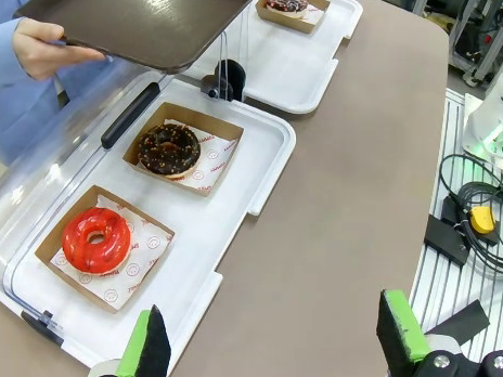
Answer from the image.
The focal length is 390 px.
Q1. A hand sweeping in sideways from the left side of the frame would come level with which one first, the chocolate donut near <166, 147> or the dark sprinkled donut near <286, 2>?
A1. The chocolate donut.

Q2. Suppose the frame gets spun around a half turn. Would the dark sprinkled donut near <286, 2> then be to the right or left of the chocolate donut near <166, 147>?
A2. Left.

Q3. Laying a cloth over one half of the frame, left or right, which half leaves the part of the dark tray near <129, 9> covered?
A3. Left.

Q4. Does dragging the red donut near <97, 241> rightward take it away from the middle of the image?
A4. No.

